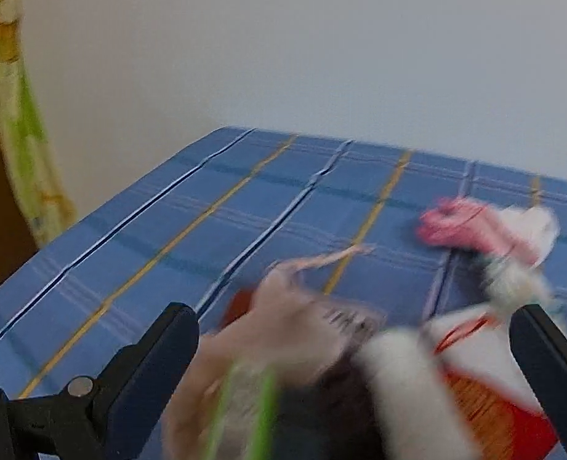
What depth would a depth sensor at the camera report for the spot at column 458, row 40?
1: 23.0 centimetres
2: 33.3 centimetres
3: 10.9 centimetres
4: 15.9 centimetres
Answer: 2
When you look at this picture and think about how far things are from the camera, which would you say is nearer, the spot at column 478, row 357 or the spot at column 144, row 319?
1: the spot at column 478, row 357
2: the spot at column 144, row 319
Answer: 1
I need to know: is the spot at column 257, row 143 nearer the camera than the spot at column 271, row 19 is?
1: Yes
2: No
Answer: 2
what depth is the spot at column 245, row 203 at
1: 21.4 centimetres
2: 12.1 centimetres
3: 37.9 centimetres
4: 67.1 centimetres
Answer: 3
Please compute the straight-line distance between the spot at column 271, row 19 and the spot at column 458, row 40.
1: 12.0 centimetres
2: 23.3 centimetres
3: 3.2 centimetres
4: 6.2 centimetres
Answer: 2
